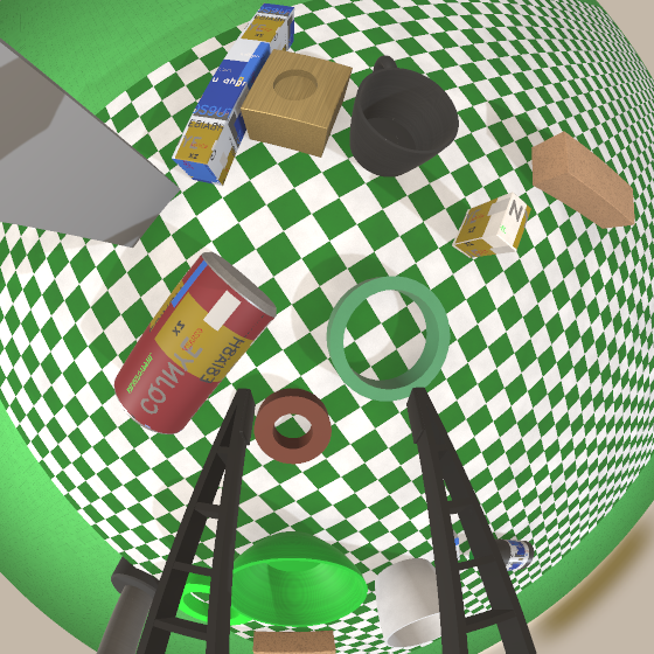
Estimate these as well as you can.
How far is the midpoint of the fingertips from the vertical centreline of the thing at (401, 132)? 17.7 centimeters
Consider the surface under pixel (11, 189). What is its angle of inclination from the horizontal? 90°
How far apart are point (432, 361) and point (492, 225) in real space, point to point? 11.3 centimeters
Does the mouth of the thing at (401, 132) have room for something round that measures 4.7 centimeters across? yes
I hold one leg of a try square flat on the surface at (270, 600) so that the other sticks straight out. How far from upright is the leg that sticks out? 65°
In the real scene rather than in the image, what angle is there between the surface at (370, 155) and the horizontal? 84°
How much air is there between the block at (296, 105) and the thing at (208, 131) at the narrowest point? 0.6 centimeters
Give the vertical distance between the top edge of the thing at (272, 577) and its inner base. 6.2 centimeters
